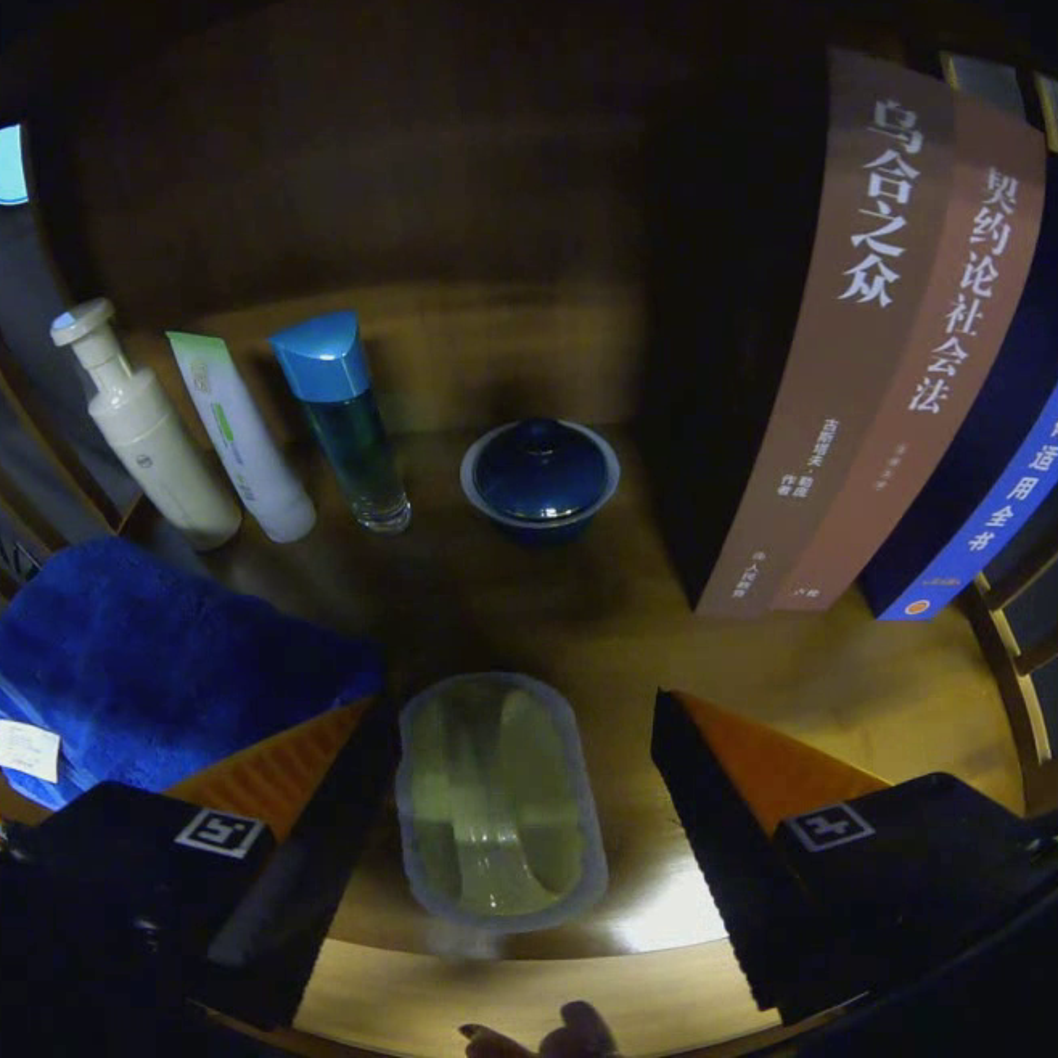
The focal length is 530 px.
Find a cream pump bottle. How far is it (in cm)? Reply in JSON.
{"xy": [150, 439], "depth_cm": 21.7}
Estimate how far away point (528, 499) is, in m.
0.23
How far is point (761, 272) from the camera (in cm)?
13.6
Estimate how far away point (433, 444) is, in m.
0.34
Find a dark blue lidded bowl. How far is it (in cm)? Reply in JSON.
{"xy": [539, 475], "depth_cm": 23.7}
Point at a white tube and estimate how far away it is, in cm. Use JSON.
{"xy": [243, 439], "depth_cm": 23.1}
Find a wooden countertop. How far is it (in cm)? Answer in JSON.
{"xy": [854, 688], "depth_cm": 19.8}
